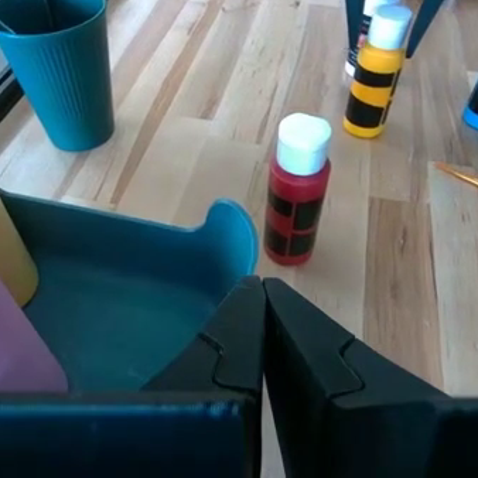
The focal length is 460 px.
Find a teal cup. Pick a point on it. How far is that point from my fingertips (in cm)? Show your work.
Where the fingertips would meet: pixel (263, 307), depth ≈ 11.0 cm
Teal cup: pixel (55, 55), depth ≈ 30.1 cm
Ahead = object depth - fingertip depth = 30.1 - 11.0 = 19.1 cm
Right of the fingertips ≈ -11.9 cm
Down from the fingertips ≈ -13.2 cm
Total distance = √(ahead² + right² + down²) = √(19.1² + (-11.9)² + (-13.2)²) = 26.1 cm
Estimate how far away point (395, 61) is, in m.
0.33
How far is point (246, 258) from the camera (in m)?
0.21
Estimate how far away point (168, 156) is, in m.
0.37
